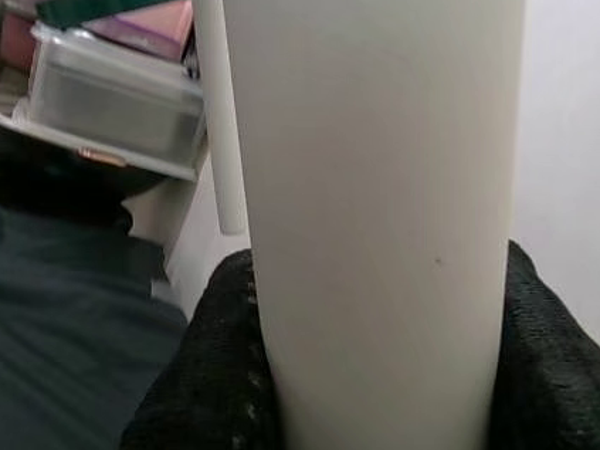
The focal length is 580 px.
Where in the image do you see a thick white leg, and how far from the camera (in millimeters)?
[373,192], 56 millimeters

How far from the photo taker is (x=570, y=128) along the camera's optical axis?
0.317 m

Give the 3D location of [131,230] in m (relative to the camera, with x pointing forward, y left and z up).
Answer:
(0.891, 0.257, -0.010)

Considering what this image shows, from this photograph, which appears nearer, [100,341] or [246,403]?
[246,403]

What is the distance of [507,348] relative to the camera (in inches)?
2.57

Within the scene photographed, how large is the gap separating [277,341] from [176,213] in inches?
30.91

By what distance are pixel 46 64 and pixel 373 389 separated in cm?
81.6

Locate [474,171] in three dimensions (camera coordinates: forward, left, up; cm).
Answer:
(5.7, -1.7, 0.5)

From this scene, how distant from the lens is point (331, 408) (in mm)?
61

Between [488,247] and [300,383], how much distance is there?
0.025 metres

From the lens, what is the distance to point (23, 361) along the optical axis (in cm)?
43.1

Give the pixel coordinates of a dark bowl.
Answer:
(47, 158)

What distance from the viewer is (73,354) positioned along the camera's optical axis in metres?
0.463

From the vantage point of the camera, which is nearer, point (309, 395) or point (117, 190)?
point (309, 395)

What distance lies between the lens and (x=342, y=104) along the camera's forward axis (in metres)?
0.055

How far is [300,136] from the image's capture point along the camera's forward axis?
57mm

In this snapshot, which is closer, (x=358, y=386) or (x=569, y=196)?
(x=358, y=386)

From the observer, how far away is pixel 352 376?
0.059 metres
